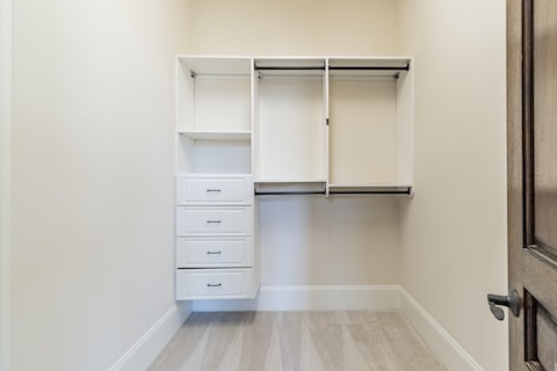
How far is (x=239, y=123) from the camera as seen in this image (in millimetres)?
2638

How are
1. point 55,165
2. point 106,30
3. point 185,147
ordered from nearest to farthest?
point 55,165 → point 106,30 → point 185,147

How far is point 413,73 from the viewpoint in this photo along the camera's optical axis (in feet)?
7.24

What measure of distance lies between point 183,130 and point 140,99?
0.54 m

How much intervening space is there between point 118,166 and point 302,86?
1.56 m

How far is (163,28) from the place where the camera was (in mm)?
2130

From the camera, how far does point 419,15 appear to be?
210 cm

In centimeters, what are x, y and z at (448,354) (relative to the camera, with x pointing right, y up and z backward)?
(93, -92, -168)

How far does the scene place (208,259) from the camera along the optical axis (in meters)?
2.31

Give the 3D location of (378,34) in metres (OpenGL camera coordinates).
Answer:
(0.84, 1.25, -2.58)

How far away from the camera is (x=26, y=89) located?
1.08m

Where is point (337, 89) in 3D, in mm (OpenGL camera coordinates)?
(490, 787, -2588)

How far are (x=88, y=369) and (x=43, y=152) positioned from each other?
90 cm

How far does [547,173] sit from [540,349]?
352 millimetres

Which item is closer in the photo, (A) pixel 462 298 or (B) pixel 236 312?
(A) pixel 462 298

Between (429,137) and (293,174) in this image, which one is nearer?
(429,137)

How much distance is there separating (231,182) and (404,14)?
6.07ft

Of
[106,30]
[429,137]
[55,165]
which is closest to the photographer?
[55,165]

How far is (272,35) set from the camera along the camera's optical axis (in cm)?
261

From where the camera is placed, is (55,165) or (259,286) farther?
(259,286)

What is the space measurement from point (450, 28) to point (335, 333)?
79.4 inches

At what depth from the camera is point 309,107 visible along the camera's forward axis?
8.55 ft

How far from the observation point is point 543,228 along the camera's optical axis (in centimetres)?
59
